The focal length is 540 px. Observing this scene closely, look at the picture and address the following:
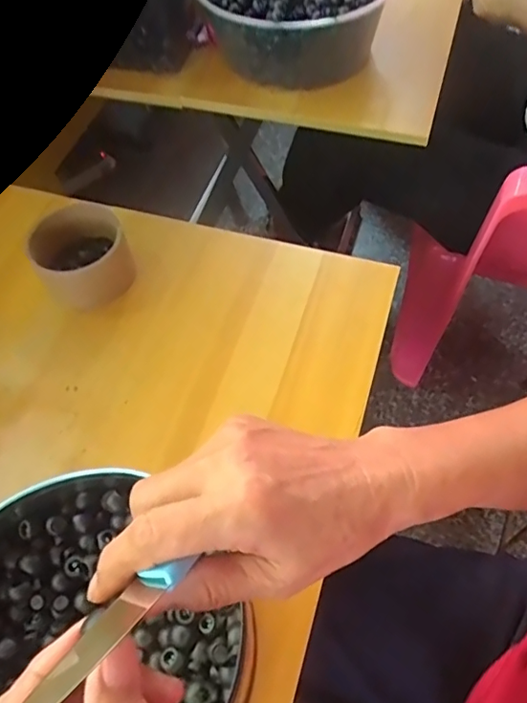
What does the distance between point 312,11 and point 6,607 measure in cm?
61.6

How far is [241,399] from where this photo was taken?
447 mm

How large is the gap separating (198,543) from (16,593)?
0.179 meters

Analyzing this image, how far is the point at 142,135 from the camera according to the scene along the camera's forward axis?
133.1cm

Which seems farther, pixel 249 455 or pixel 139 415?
pixel 139 415

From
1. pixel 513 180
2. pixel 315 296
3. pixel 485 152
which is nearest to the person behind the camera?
pixel 315 296

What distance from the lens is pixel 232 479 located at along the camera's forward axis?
0.229 m

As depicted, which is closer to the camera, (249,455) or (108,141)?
(249,455)

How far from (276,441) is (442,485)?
84 millimetres

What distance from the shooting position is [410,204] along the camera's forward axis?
0.787 meters

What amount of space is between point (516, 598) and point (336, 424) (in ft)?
0.697

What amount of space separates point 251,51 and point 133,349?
1.267ft

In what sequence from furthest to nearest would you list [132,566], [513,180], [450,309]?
[450,309]
[513,180]
[132,566]

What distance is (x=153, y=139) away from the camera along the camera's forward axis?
1.338m

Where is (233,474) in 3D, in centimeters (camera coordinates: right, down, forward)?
(-1.3, 5.3, 23.0)

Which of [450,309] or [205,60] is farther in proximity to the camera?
[450,309]

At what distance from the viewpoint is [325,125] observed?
0.626 meters

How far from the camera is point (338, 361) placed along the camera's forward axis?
46.3cm

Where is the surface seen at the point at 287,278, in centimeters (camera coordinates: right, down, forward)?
(2.3, -6.7, 49.9)

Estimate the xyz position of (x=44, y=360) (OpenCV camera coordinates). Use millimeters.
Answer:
(-187, 8, 469)

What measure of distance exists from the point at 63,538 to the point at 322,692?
24.4 centimetres

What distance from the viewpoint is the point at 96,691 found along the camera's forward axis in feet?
0.654

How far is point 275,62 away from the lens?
627 millimetres
